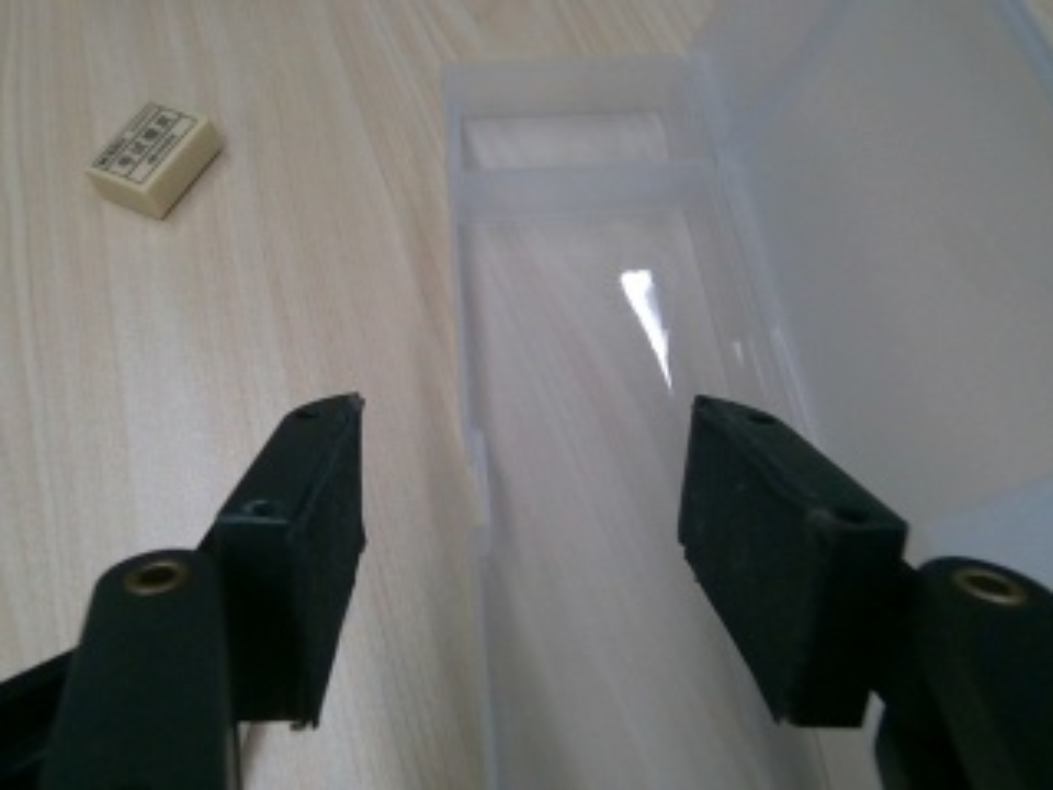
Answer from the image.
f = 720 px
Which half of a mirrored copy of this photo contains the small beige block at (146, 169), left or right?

Right.

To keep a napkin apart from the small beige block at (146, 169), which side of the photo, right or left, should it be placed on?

Right.

